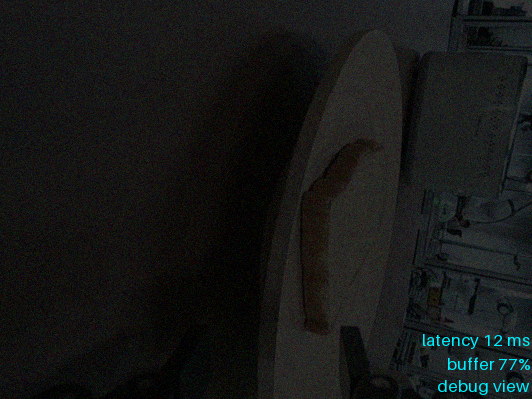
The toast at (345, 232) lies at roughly 29.5 cm from the camera.
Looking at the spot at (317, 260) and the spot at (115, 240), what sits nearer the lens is the spot at (115, 240).
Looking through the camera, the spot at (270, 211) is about 20.4 cm away.
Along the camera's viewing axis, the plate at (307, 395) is 29.4 cm out.
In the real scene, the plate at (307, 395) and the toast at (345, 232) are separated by 12.1 cm, point to point.
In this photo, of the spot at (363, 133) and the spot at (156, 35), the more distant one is the spot at (363, 133).
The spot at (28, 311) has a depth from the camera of 11.9 cm.
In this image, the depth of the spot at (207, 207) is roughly 19.2 cm.
